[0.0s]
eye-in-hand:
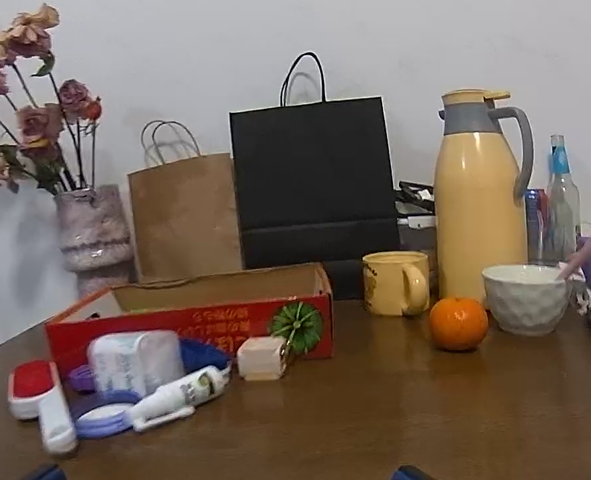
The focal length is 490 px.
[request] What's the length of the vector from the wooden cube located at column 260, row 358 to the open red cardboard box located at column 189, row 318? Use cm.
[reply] 9.5 cm
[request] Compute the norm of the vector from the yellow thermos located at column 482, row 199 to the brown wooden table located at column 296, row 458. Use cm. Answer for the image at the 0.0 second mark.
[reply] 46.6 cm
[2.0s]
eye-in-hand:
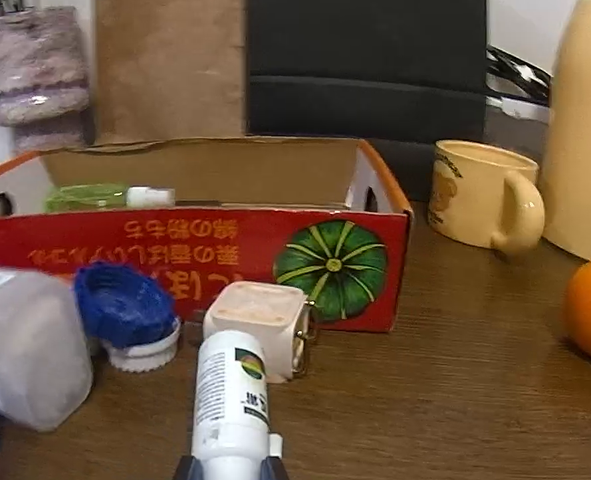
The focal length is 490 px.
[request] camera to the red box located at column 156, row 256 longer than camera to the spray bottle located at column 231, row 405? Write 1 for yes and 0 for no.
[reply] 1
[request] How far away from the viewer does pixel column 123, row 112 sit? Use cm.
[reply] 58.8 cm
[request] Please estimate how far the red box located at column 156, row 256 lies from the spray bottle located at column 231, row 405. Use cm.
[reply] 13.2 cm
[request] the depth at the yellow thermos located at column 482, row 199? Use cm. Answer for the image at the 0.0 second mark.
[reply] 64.6 cm
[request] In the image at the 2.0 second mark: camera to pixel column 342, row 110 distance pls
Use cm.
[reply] 51.3 cm
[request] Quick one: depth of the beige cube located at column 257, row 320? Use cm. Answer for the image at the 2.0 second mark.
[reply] 22.1 cm
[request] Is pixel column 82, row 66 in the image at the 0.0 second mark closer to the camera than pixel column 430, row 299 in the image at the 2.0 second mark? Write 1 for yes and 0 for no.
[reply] 0
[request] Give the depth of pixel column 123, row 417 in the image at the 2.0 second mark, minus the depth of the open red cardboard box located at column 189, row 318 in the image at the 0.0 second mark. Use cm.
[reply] -31.3 cm
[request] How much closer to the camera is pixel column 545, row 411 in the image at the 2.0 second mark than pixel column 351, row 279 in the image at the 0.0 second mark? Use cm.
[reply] 58.5 cm
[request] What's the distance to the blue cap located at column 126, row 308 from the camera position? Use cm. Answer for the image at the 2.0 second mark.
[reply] 22.6 cm
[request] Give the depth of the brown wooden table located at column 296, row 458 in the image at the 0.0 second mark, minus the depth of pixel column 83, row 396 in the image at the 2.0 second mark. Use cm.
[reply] 11.5 cm
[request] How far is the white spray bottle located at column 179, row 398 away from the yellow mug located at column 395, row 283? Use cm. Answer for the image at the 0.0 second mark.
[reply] 36.5 cm
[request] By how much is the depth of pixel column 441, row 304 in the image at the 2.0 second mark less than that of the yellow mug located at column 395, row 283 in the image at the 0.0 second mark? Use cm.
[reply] 35.6 cm
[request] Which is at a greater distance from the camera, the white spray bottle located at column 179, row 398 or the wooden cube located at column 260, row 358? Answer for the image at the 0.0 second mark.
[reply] the wooden cube
